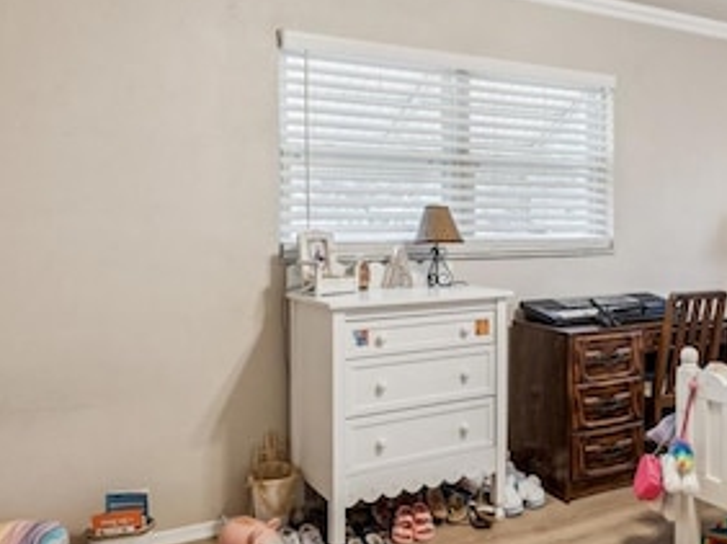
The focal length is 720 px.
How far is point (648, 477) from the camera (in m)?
2.637
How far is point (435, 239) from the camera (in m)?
3.102
